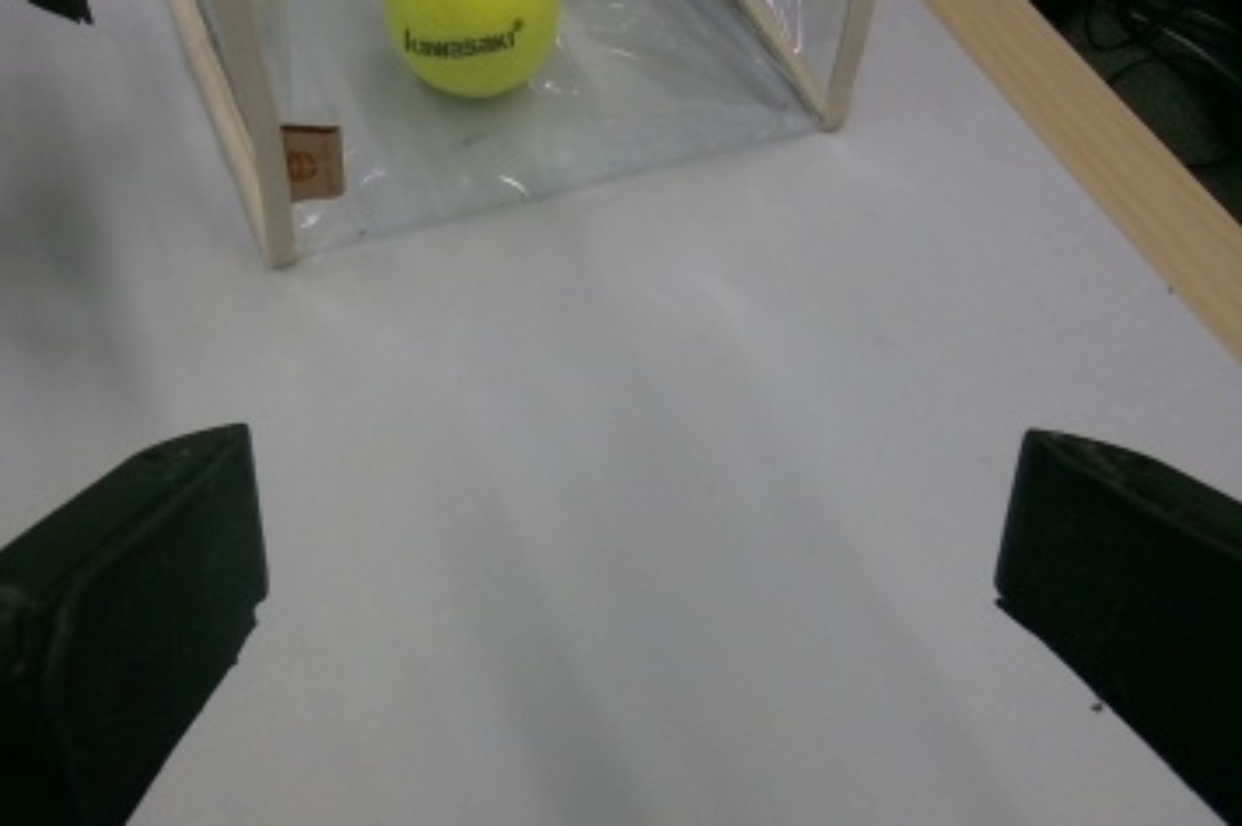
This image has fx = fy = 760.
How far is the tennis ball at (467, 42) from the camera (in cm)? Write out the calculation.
Physical span ≈ 5.9 cm
Endpoints: (393, 42), (551, 42)
Span in the image = 551 - 393 = 158 px
Distance from the camera = focal length × physical span / span in the image = 760 × 5.9 / 158 = 28.4 cm
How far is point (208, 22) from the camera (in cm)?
30.6
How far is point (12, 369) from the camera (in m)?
0.241
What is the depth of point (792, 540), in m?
0.251
